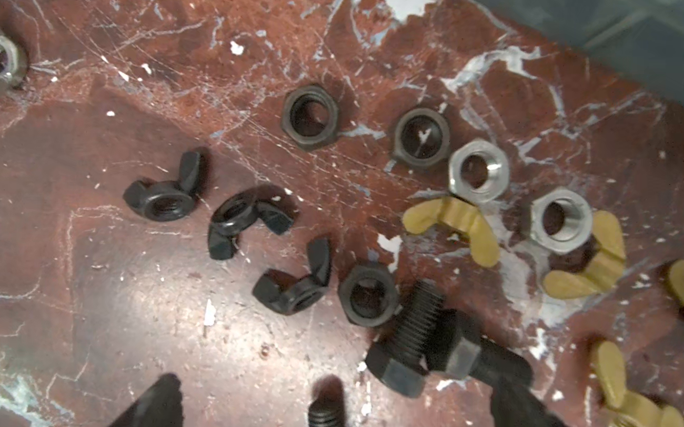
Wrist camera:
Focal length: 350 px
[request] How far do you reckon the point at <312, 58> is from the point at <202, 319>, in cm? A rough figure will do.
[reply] Around 12 centimeters.
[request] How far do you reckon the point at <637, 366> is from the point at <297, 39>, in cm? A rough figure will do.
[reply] Around 20 centimeters.
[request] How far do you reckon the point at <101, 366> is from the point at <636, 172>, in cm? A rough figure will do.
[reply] Around 25 centimeters.
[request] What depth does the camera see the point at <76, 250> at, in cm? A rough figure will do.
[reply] I'd estimate 16 centimeters.
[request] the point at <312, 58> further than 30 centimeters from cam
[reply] no
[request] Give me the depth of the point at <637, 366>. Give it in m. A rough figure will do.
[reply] The point at <637, 366> sits about 0.16 meters away.
